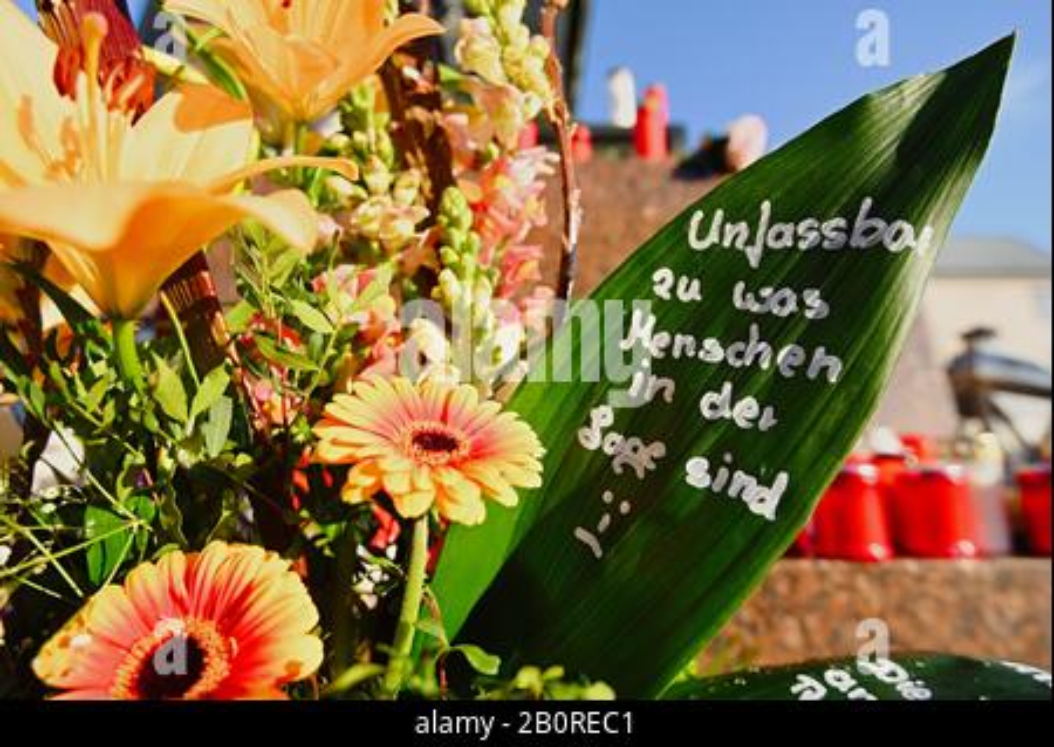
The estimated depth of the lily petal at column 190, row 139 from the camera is 50.0 cm.
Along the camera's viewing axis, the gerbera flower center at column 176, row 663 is 44.3 cm out.
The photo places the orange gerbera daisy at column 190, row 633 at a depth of 44.9 cm.
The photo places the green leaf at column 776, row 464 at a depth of 51.7 cm.
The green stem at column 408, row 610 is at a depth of 47.5 cm.
